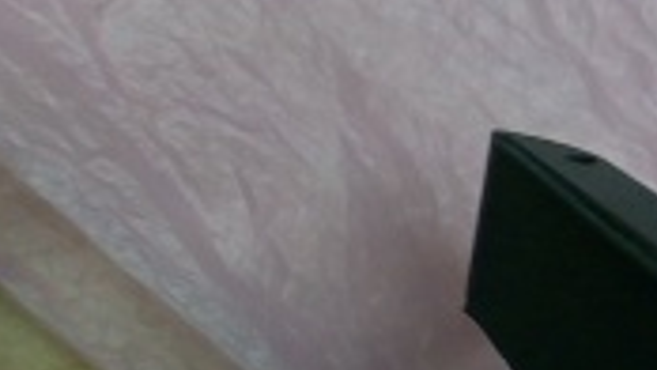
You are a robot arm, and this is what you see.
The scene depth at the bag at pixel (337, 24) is 14.1 cm.
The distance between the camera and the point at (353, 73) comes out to 13.8 cm.
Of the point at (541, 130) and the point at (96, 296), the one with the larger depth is the point at (541, 130).
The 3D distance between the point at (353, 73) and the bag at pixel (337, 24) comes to 0.9 cm.
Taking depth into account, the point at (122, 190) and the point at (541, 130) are 7.0 cm apart.
